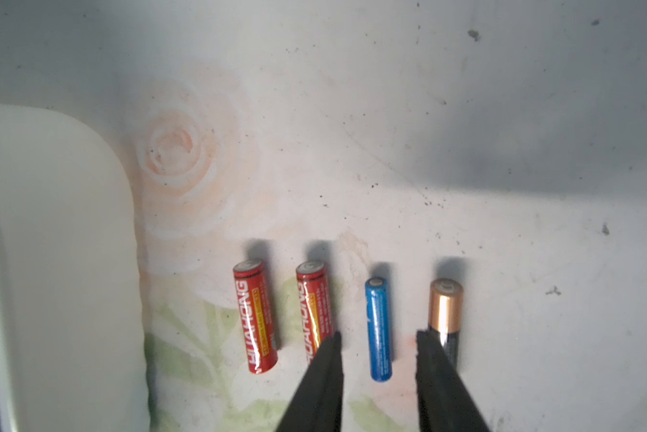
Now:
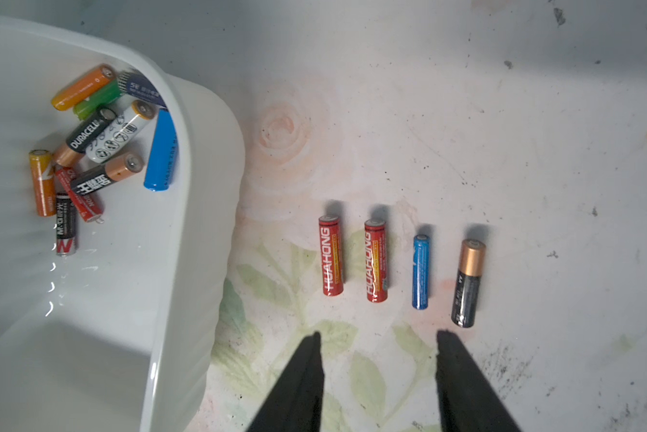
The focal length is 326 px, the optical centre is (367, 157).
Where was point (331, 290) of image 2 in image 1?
[257, 366]
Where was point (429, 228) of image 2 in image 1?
[386, 268]
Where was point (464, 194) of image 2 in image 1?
[429, 218]
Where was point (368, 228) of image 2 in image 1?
[301, 277]
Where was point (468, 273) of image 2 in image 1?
[442, 328]
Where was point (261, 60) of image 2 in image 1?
[139, 54]
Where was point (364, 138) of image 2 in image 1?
[288, 151]
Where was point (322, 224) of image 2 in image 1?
[238, 275]
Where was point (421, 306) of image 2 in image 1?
[382, 377]
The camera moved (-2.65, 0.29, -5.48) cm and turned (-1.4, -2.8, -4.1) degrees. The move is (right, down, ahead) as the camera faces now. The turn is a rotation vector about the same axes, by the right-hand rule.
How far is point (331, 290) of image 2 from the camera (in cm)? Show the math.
In image 1: (257, 366)
Lens distortion: small, but non-square pixels can throw off triangulation
Estimated depth ≈ 21.2 cm
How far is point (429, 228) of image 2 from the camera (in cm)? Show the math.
In image 1: (386, 268)
Lens distortion: small, but non-square pixels can throw off triangulation
Estimated depth ≈ 20.5 cm
